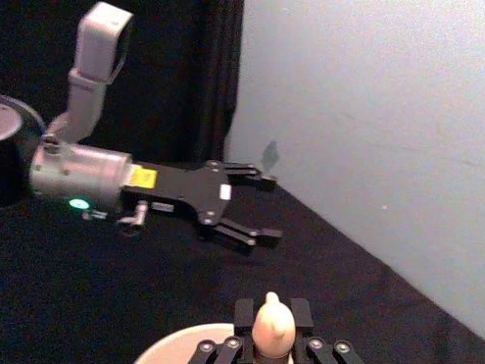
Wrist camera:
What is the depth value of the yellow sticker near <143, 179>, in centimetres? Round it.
I'd say 36 centimetres.
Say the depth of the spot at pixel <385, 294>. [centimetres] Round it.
The spot at pixel <385, 294> sits about 48 centimetres away.
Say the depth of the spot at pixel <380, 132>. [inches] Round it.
It's roughly 22 inches from the lens.
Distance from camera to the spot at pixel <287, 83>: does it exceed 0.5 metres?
Yes
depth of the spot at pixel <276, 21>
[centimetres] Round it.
Approximately 80 centimetres.
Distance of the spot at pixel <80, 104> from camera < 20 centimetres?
No
